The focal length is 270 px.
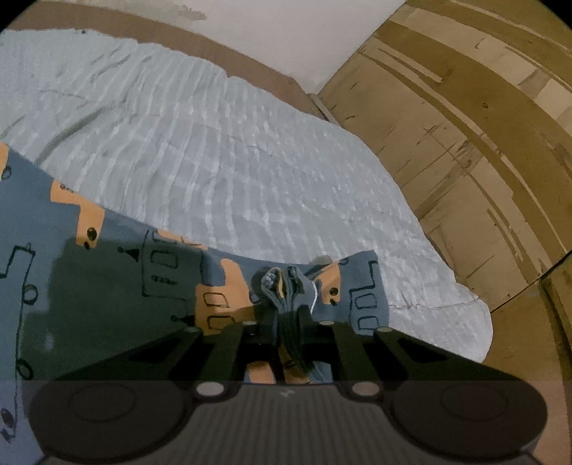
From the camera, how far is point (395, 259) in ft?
1.24

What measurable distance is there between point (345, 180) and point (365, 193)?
0.05 meters

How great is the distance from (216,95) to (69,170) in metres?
0.27

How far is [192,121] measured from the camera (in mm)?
276

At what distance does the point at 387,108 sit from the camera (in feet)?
2.98

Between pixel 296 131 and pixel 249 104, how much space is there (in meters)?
0.10

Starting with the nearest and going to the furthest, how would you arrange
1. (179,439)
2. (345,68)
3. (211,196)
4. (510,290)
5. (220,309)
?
(179,439)
(220,309)
(211,196)
(510,290)
(345,68)

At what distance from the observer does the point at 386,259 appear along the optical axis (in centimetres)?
36.2

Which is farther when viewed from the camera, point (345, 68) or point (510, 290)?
point (345, 68)

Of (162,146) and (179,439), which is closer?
(179,439)

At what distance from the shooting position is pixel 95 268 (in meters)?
0.12

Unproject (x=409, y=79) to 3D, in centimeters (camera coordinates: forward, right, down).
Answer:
(83.0, 48.3, -68.1)

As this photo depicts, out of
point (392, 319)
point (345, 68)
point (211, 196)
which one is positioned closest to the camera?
point (211, 196)

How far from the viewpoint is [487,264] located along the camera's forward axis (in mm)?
559

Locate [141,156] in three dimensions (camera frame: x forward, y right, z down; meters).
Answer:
(0.199, -0.131, -0.081)

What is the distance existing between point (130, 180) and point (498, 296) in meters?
0.76

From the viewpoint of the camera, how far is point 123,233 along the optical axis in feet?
0.46

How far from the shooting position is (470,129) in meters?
0.63

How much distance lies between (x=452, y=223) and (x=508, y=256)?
198mm

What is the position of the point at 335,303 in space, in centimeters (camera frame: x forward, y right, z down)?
(19.2, 3.4, 4.0)

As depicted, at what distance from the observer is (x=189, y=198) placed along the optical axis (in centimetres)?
20.8

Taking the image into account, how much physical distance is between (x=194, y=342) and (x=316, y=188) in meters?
0.31

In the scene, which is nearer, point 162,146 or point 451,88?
point 162,146
